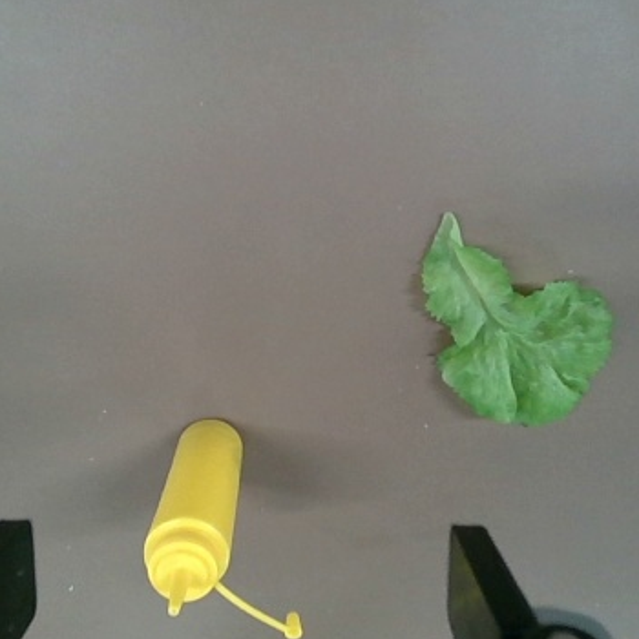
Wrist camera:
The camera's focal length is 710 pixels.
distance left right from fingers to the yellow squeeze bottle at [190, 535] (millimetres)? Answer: left by 43
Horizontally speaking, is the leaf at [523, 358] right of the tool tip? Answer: yes
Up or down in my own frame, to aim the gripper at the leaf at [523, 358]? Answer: down
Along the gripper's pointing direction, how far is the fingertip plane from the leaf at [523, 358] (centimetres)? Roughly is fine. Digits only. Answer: 33
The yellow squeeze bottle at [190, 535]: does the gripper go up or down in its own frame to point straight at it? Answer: down
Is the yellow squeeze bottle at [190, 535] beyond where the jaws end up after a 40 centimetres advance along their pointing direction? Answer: no
